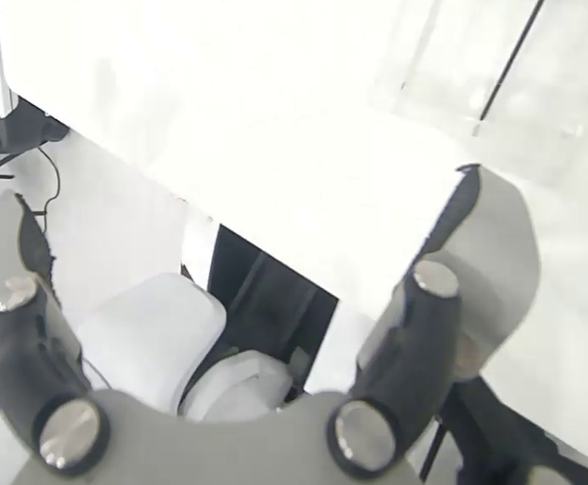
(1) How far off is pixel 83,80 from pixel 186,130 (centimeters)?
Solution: Looks like 21.4 centimeters.
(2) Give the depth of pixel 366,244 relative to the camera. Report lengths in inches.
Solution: 12.1 inches from the camera.
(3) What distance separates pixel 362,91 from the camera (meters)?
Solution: Maybe 0.258 meters.
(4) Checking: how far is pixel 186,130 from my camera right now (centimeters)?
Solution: It's about 38.5 centimeters away.
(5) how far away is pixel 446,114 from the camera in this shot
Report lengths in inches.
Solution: Roughly 9.2 inches.
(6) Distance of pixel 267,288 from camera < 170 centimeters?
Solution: Yes
